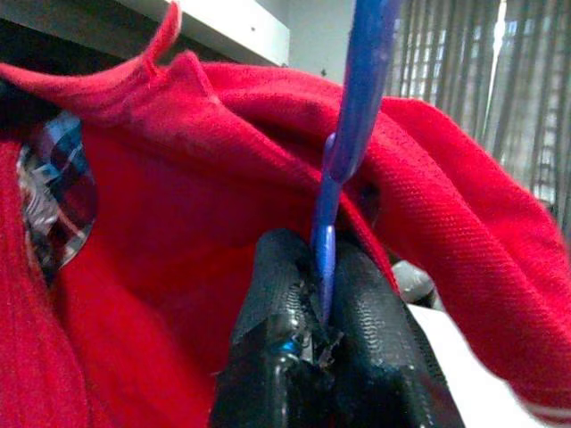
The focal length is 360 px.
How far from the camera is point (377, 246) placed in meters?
0.076

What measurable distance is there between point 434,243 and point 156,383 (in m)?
0.136

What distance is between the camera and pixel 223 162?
90mm

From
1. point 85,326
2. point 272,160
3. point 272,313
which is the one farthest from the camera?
point 85,326

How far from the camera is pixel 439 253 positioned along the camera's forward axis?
0.076 meters

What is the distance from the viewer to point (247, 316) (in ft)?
0.202

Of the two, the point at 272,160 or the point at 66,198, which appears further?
the point at 66,198

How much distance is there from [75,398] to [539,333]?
0.161m

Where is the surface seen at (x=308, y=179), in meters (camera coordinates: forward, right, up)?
(0.079, 0.005, 0.007)

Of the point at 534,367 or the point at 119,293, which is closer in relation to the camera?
the point at 534,367

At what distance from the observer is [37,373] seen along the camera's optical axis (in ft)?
0.470

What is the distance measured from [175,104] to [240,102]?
0.021 m

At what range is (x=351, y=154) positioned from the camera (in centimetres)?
6.2

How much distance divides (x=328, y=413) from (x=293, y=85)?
0.073m

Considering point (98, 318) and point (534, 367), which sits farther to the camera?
point (98, 318)

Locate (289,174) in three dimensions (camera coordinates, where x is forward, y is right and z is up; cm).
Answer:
(8.1, 0.1, 0.8)

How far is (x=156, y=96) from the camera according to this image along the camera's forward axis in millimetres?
103

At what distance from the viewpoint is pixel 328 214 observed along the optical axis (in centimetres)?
7.1

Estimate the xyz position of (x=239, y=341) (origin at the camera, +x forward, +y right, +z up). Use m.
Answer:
(0.059, -0.007, -0.021)

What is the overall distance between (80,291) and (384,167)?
0.176 metres

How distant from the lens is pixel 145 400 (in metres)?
0.154

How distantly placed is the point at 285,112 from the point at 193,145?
0.027 metres

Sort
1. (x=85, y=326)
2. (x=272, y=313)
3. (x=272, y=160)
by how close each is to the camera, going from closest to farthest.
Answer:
1. (x=272, y=313)
2. (x=272, y=160)
3. (x=85, y=326)
